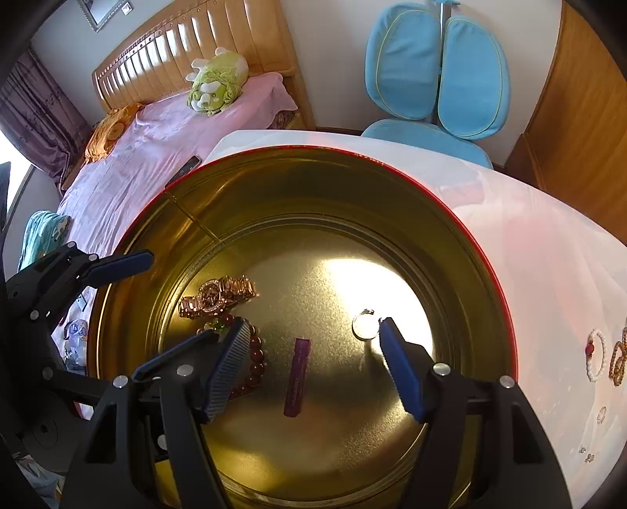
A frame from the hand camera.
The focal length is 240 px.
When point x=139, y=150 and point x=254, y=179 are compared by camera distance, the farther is point x=139, y=150.
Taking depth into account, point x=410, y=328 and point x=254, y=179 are 155 millimeters apart.
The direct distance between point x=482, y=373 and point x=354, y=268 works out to 118 millimeters.
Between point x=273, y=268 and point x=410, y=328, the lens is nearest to point x=410, y=328.
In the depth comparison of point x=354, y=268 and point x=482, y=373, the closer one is point x=482, y=373.
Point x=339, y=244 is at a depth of 189 millimeters.
